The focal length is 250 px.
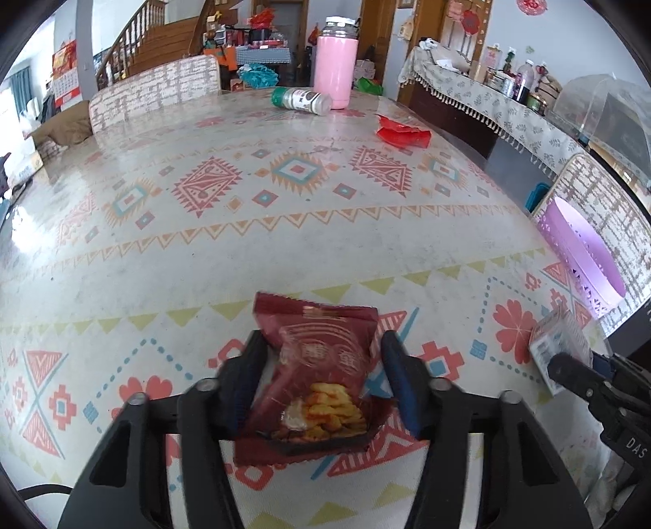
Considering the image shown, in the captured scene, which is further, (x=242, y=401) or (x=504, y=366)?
(x=504, y=366)

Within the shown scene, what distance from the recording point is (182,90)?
1.546 ft

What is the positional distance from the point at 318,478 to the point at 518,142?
1223 mm

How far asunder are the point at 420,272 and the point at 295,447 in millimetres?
138

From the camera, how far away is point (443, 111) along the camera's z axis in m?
1.09

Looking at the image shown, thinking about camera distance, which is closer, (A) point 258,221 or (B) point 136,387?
(B) point 136,387

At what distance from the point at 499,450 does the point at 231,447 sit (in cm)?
11.1

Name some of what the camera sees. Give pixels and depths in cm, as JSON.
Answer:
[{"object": "fringed cloth", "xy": [488, 101], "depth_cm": 78.0}, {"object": "dark red snack bag", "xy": [313, 378], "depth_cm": 8.4}]

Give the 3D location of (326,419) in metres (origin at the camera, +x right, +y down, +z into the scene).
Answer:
(0.001, 0.053, 0.077)

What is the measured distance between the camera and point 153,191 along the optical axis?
8.19 inches

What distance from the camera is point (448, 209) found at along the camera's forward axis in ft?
0.73

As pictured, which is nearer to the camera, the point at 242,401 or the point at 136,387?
the point at 242,401

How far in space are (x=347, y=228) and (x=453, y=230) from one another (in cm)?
10.0

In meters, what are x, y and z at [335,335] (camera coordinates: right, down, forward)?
(0.005, 0.026, 0.100)

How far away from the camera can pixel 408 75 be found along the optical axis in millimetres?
1227

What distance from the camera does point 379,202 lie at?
21.5cm

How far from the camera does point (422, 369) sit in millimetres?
84

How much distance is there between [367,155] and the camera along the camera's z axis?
273 millimetres
